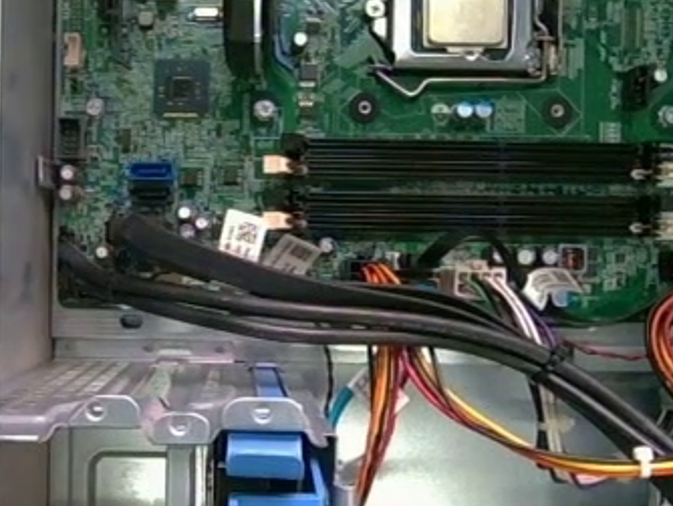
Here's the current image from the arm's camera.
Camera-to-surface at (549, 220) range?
Approximately 32 centimeters.

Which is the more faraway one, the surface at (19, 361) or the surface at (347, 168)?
The surface at (347, 168).

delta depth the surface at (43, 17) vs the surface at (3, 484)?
Approximately 4 centimeters.

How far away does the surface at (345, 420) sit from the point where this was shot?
Approximately 33 centimeters.

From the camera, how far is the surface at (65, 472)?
Approximately 31 centimeters.

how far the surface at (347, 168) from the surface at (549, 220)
Approximately 8 centimeters.

